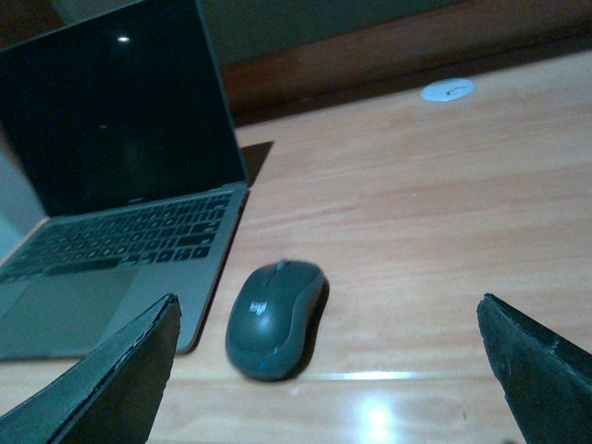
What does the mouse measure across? ~5.1 cm
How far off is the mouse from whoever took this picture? ~22.5 cm
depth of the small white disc ~47.5 cm
